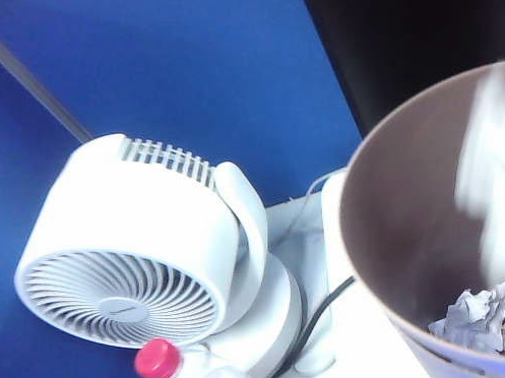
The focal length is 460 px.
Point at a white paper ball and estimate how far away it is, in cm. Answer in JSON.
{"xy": [476, 319], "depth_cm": 40.1}
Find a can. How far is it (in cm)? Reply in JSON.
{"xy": [395, 224], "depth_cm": 35.3}
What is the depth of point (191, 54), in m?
0.55
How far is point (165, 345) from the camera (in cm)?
37.6
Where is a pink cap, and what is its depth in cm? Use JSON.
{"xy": [158, 361], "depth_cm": 36.9}
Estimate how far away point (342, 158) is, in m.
0.67
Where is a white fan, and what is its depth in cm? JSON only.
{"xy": [142, 254], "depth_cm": 40.5}
